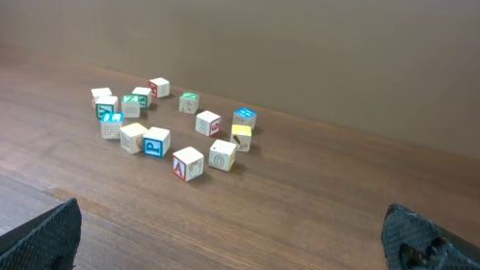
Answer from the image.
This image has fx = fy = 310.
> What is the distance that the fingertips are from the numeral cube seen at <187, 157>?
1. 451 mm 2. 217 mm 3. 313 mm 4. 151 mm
3
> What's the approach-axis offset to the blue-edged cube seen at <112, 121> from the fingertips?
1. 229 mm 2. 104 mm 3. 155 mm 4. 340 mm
4
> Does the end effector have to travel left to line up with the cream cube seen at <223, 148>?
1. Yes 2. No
1
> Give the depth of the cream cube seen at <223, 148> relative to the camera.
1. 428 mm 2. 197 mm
1
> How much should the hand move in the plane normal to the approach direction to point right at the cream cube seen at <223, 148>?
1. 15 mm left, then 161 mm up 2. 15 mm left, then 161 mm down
2
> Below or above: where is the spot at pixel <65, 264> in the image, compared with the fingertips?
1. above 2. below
2
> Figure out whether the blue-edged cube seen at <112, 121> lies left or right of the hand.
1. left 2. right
1
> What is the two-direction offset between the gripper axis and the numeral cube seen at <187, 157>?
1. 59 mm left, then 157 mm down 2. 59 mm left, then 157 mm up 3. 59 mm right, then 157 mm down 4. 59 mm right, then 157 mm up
1
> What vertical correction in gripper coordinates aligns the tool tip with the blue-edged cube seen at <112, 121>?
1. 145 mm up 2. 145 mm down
2
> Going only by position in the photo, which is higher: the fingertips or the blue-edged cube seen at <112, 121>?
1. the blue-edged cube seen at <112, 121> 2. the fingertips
1
